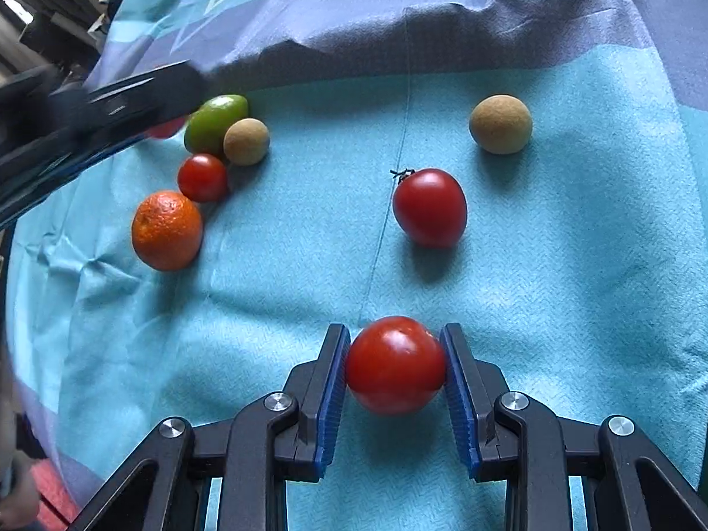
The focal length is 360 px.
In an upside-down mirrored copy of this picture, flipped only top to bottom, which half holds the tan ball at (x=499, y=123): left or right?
right

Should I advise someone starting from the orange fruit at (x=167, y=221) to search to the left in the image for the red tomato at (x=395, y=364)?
no

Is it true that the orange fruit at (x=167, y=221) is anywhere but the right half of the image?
yes

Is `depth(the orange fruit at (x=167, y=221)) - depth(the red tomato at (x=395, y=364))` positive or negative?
positive

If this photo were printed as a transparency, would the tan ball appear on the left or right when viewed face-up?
right

